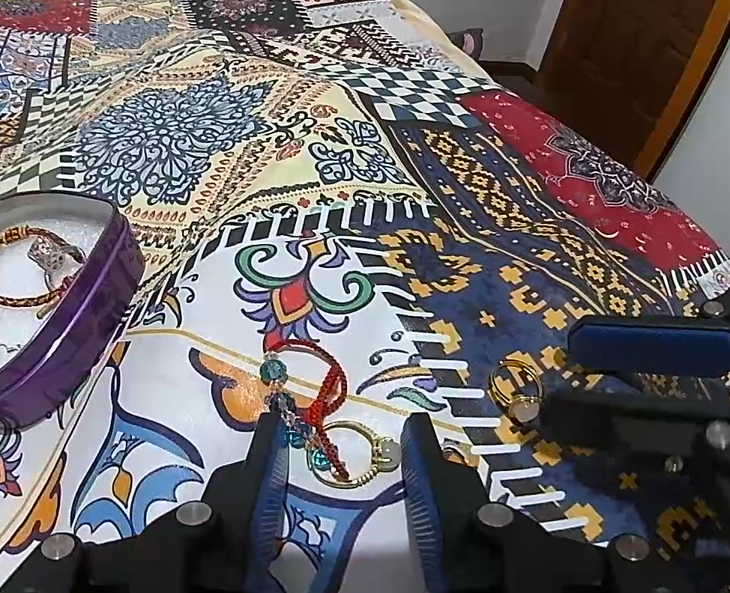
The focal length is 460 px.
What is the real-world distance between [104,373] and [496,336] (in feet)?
0.457

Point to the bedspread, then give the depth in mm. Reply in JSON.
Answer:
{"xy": [211, 145], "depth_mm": 230}

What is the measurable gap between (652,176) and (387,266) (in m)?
1.235

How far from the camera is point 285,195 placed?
0.599 ft

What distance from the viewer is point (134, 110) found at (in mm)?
251

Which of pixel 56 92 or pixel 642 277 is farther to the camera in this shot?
pixel 56 92

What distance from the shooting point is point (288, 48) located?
0.383m

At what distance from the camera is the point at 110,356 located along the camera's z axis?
0.153 meters

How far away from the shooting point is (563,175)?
280 millimetres

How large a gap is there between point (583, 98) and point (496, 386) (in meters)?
2.035

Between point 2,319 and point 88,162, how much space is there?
11.2 centimetres

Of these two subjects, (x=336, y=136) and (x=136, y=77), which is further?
(x=136, y=77)

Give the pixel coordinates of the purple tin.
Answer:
[46, 310]

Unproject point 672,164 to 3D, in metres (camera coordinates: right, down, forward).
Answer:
(0.818, -0.357, 0.989)

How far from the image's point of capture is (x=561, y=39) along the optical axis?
1717 millimetres

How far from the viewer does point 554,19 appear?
171.8cm

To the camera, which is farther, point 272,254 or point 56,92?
point 56,92

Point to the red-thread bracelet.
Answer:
(324,388)

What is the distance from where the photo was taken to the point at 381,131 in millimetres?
240

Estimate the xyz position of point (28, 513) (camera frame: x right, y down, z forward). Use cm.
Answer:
(-11.5, 7.4, 11.4)
